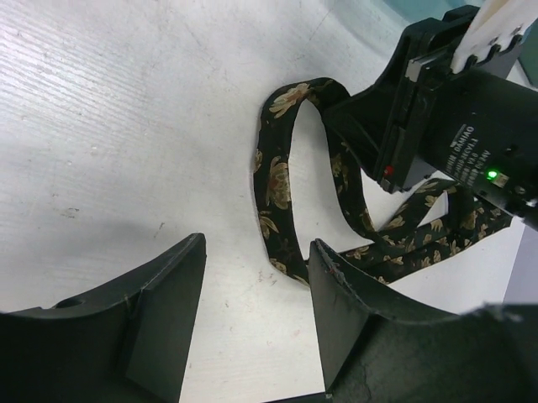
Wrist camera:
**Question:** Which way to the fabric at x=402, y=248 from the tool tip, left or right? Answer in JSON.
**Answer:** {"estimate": "right"}

